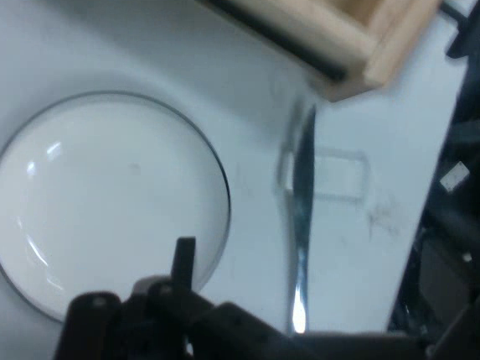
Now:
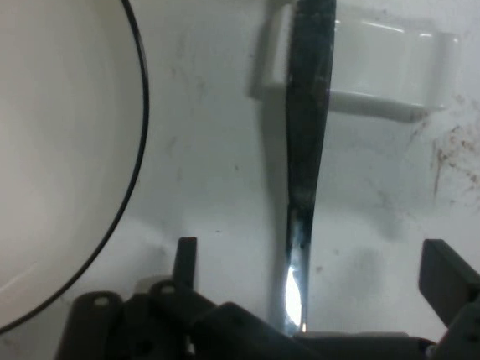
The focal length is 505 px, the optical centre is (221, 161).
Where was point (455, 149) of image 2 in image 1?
[379, 215]
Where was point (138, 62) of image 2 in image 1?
[224, 185]
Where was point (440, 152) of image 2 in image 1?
[371, 217]
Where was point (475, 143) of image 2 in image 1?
[389, 211]
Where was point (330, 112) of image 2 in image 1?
[316, 200]
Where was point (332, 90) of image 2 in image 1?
[316, 191]
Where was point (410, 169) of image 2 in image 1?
[357, 226]
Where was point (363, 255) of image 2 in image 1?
[337, 271]
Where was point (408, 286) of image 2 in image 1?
[360, 286]
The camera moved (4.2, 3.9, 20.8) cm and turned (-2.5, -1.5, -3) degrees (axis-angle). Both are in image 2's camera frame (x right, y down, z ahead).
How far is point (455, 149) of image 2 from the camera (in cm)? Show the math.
Match in image 1: (379, 215)
Lens distortion: small
With the camera's turn undone = (379, 215) rotated by (2.5, 1.5, 3) degrees = (390, 202)
Parallax in x = 390 − 455 = -65 px
Pixels from centre = 390 − 221 = 169 px
Depth = (focal length × move right − pixels from centre × move ahead) / parallax = (505 × 4.2 − 169 × 20.8) / (-65) = (2121 − 3515.2) / (-65) = -1394.2 / (-65) = 21.4 cm
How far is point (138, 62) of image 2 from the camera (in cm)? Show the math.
Match in image 1: (224, 185)
Lens distortion: small
With the camera's turn undone = (224, 185) rotated by (2.5, 1.5, 3) degrees = (237, 163)
Parallax in y = 163 − 62 = 101 px
Pixels from centre = 163 − 161 = 2 px
Depth = (focal length × move down − pixels from centre × move ahead) / parallax = (505 × 3.9 − 2 × 20.8) / 101 = (1969.5 − 41.6) / 101 = 1927.9 / 101 = 19.1 cm
